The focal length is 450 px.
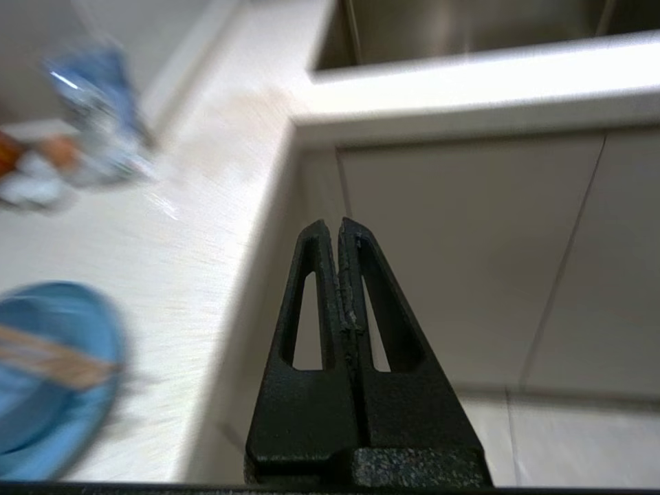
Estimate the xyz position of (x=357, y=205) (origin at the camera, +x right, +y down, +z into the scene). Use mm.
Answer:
(39, -63, 675)

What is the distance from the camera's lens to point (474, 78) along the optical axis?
53.5 centimetres

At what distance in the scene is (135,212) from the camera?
494 millimetres

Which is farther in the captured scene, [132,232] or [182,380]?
[132,232]

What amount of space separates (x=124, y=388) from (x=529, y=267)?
62.4cm

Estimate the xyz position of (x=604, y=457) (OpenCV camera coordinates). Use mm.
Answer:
(587, 452, 997)

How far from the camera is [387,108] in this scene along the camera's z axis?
53.3 centimetres

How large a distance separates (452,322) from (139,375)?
2.149ft

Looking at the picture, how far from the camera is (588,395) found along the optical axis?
1.060 metres

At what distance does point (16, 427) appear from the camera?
0.284 meters

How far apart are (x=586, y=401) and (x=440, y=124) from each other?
2.814ft

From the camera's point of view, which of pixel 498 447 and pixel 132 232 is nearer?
pixel 132 232

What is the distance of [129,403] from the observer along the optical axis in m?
0.330

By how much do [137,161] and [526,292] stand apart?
25.52 inches

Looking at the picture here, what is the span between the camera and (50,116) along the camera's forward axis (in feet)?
1.778

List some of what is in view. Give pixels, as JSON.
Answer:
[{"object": "plate", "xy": [77, 344]}]

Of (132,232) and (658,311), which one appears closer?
(132,232)

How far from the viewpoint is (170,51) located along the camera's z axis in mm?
622
